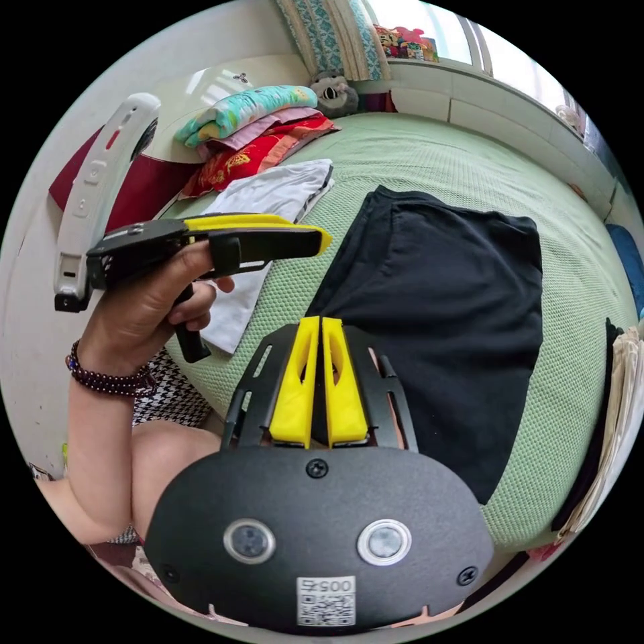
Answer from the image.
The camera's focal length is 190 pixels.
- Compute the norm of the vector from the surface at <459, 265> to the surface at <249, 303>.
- Roughly 29.9 centimeters
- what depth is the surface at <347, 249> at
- Roughly 25.3 centimeters
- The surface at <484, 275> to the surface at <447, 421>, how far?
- Roughly 19.9 centimeters
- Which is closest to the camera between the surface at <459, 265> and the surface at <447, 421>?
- The surface at <447, 421>
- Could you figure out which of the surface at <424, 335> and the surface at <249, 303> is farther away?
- The surface at <249, 303>
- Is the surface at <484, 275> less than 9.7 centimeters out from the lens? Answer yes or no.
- No
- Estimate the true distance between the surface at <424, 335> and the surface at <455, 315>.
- Roughly 5.0 centimeters
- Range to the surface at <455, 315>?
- Roughly 19.6 centimeters
